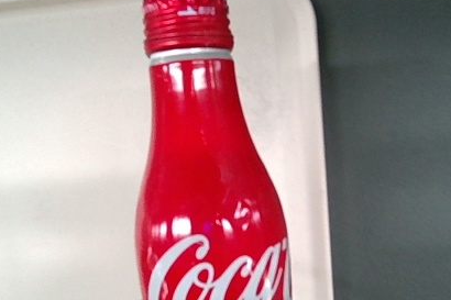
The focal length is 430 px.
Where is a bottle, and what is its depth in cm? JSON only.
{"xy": [210, 223], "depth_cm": 11.5}
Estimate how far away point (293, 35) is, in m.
0.25
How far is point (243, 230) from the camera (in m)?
0.12
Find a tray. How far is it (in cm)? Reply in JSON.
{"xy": [20, 93], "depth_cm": 26.9}
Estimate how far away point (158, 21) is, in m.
0.12
